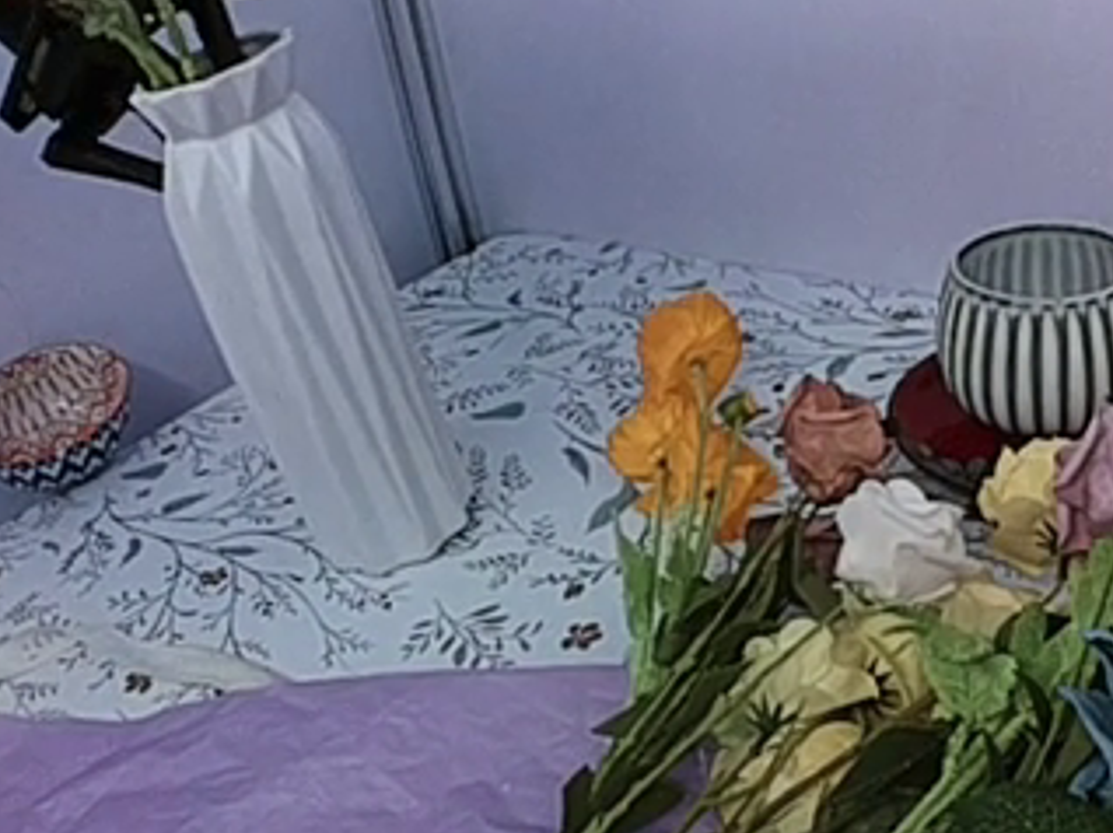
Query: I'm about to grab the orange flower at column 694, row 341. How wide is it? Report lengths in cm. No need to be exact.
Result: 5
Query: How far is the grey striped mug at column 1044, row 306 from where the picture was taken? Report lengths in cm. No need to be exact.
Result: 48
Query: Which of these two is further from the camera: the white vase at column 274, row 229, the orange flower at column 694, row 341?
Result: orange flower
